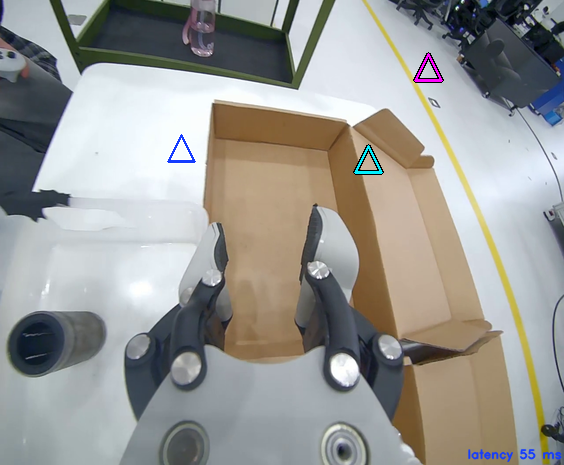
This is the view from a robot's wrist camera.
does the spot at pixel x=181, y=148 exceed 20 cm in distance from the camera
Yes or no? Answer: yes
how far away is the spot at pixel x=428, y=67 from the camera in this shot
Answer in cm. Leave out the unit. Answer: 216.7
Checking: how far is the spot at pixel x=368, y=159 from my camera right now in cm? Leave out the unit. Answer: 33.1
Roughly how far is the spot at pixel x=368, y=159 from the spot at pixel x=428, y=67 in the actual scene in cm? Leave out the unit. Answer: 291.6
